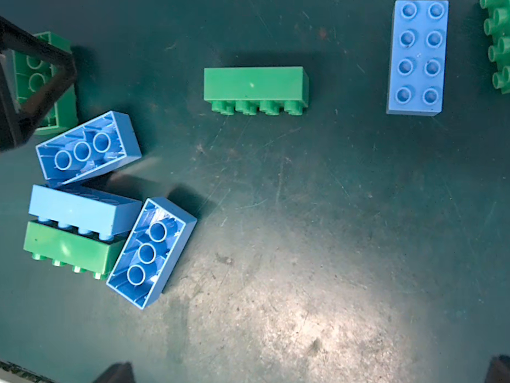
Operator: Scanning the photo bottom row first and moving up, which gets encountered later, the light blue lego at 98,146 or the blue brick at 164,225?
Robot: the light blue lego
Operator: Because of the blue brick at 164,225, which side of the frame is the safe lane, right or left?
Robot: right
